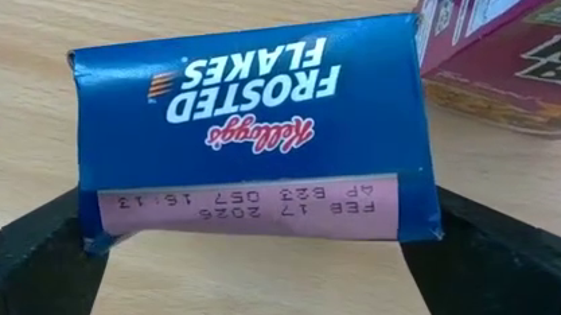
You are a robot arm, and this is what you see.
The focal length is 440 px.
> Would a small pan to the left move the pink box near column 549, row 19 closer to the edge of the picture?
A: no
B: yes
B
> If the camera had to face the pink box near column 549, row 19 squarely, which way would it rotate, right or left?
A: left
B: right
B
